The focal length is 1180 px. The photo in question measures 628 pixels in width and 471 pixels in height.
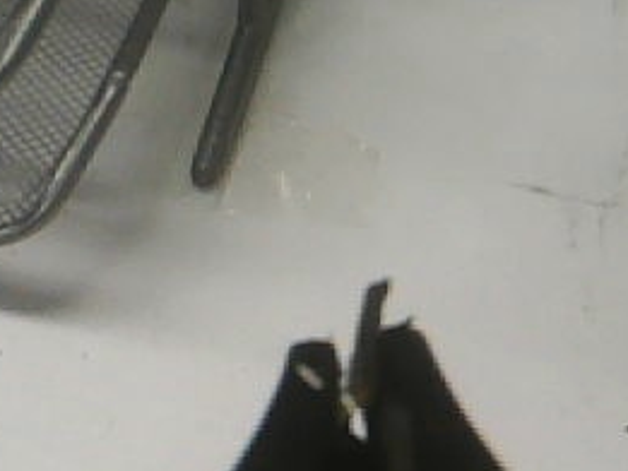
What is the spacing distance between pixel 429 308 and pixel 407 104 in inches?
2.92

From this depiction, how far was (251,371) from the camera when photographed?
35.6 cm

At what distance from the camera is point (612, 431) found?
0.35 metres

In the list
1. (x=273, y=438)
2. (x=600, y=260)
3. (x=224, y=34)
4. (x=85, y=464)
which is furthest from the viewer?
(x=224, y=34)

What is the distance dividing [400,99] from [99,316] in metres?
0.12

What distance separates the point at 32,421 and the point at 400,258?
119 mm

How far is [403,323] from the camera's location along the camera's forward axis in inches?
14.31

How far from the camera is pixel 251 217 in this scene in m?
0.38

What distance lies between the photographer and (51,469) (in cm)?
34.3

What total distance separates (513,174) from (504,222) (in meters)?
0.02

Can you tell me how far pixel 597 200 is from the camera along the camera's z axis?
0.38m

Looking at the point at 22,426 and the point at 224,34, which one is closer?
the point at 22,426

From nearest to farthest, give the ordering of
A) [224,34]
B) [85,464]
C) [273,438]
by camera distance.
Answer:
1. [273,438]
2. [85,464]
3. [224,34]

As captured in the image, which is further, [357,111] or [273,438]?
[357,111]

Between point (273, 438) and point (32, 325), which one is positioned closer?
point (273, 438)

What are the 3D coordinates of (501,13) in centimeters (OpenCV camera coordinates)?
(6.7, -7.9, 41.5)

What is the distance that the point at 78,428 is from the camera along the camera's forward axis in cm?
34.8

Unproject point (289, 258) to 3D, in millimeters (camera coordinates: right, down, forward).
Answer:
(-7, 7, 373)

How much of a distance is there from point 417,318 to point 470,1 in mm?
123

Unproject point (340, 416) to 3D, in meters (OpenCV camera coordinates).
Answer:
(0.002, 0.014, 0.096)

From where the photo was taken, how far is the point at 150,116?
0.40 metres

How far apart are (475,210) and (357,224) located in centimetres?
3.8

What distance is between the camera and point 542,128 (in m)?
0.39
